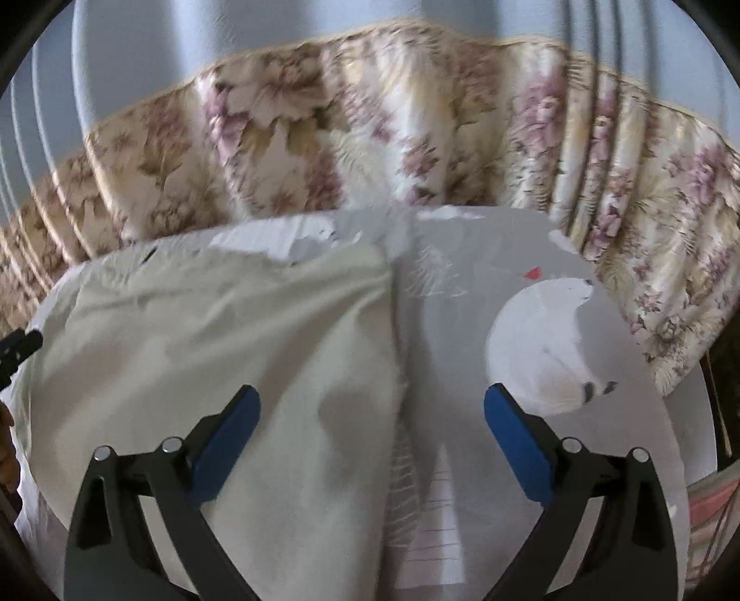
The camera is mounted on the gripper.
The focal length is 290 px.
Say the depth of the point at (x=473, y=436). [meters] 0.142 meters
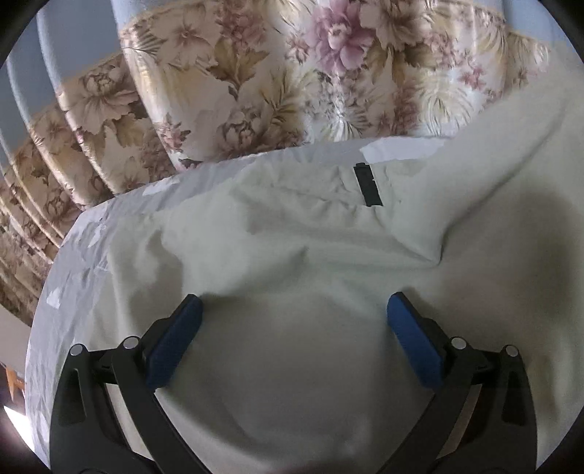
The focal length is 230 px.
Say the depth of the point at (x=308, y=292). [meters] 0.116 meters
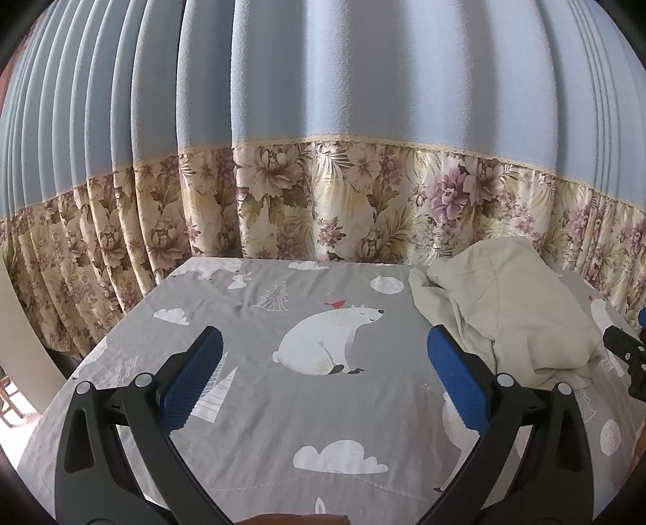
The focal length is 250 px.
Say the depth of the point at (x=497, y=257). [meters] 0.308 meters
